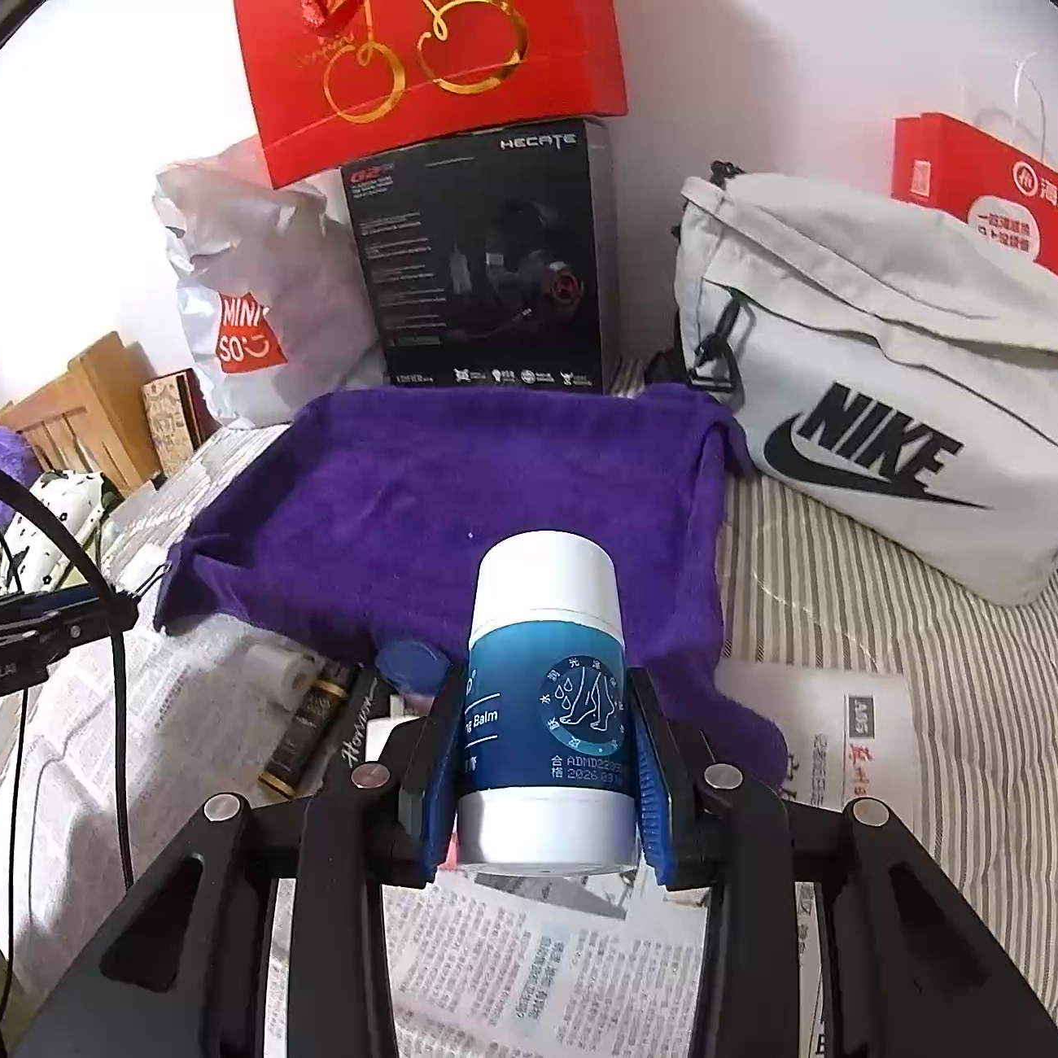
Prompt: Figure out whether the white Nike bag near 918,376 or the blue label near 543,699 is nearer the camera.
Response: The blue label.

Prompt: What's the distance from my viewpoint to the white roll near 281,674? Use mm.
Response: 212mm.

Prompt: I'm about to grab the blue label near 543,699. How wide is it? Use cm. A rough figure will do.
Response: 3cm.

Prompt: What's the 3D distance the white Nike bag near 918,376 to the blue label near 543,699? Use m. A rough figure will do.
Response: 0.25m.

